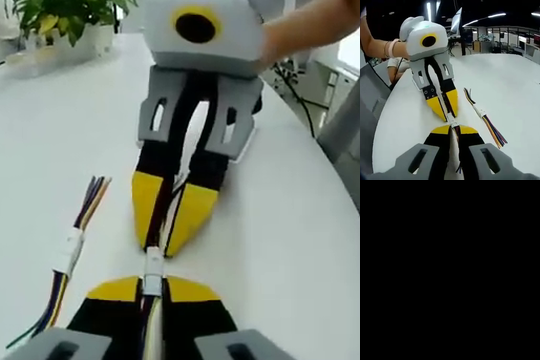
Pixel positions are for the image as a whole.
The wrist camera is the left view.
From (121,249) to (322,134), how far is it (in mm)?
324

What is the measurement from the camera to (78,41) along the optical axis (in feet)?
1.592

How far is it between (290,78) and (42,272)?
12.160 ft

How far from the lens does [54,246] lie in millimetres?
132

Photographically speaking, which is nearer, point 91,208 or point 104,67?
point 91,208

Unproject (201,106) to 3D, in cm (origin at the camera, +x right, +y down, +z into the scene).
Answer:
(3.4, -11.4, 33.1)

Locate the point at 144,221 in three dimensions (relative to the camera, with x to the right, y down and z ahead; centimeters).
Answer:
(-2.2, 2.7, 13.7)

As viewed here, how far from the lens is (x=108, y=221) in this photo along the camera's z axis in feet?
0.512

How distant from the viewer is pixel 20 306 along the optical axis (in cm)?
9.3

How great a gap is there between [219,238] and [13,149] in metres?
0.251

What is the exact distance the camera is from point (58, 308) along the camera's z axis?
0.328 ft

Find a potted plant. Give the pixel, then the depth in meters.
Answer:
(69,9), 0.405 meters

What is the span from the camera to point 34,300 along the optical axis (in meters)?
0.099

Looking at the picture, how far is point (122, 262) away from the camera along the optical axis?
0.132m

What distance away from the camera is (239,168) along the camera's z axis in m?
0.219

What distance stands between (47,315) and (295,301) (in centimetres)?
15.6

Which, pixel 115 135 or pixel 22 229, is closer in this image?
pixel 22 229

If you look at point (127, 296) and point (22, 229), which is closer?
point (127, 296)
